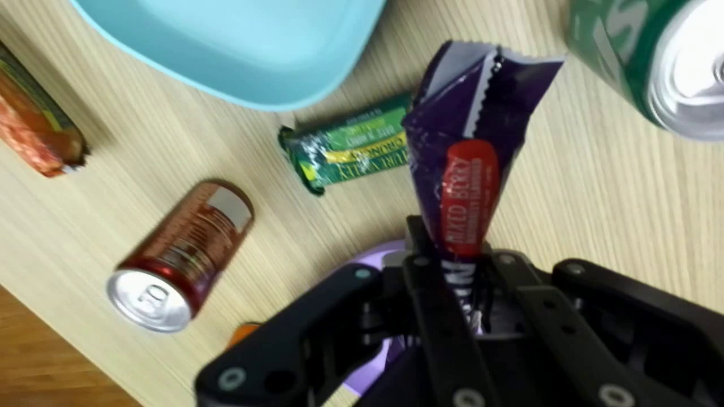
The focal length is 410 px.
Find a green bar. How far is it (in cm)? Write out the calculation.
Location: (362, 142)
Endpoints: (344, 116), (362, 176)
Apparent size = √((362 − 344)² + (176 − 116)²) = 63 px
Actual size ≈ 4.1 cm
Distance from the camera = focal length × actual size / apparent size = 410 × 4.1 / 63 = 26.7 cm
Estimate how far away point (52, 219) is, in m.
0.381
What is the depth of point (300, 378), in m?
0.082
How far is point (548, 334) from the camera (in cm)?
8.6
